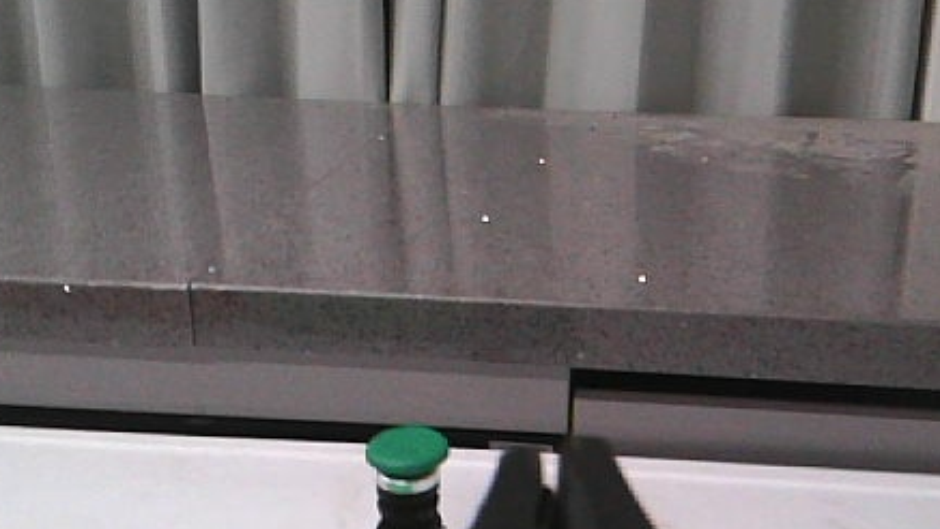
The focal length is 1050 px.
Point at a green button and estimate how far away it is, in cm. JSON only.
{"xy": [407, 452], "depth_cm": 47.4}
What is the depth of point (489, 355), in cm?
61.3
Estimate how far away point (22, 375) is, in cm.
65.4
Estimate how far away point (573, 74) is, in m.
1.22
